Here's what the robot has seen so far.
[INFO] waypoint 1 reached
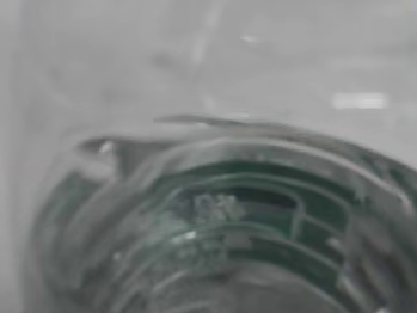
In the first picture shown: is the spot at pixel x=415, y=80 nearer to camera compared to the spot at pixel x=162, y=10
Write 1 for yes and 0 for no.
1
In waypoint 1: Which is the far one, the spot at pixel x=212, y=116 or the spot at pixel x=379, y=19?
spot at pixel x=379, y=19
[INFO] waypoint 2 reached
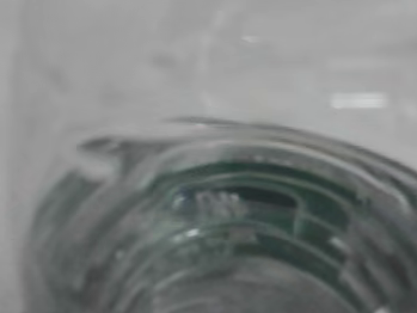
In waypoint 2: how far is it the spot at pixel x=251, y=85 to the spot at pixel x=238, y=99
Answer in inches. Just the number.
0.7
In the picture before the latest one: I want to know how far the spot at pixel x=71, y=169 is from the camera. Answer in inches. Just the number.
9.4
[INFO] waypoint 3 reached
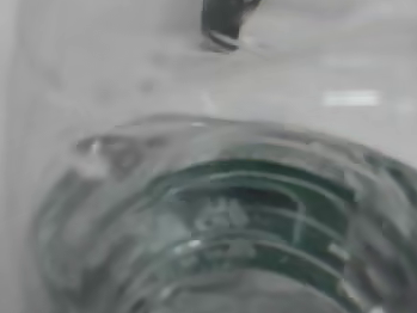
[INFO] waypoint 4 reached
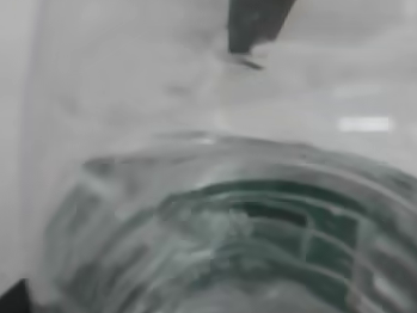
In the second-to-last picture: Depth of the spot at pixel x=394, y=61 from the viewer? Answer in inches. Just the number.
13.1
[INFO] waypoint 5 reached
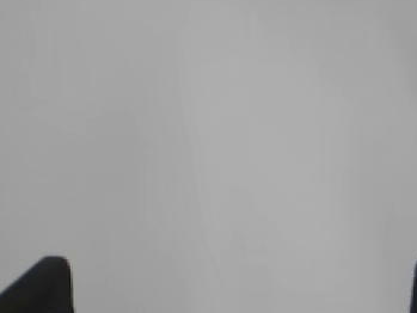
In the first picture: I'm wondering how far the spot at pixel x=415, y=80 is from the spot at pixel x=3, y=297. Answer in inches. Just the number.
9.3
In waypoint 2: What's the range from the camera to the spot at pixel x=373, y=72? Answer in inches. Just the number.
12.8
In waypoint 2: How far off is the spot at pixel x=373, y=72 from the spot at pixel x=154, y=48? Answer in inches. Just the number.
4.9
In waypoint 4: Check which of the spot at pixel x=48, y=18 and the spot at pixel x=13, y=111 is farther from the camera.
spot at pixel x=48, y=18
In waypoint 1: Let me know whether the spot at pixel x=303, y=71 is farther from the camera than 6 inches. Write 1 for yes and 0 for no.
1
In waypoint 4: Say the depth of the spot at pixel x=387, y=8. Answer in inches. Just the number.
15.4
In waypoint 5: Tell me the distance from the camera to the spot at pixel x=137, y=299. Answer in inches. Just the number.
15.4
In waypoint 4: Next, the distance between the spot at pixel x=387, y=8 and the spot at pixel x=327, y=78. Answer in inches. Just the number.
4.2
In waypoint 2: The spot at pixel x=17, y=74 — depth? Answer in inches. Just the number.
12.1
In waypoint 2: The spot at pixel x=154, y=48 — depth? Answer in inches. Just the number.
13.1
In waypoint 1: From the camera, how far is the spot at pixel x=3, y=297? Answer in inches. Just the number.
7.4
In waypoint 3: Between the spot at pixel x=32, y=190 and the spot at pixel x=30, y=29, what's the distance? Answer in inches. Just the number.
6.0
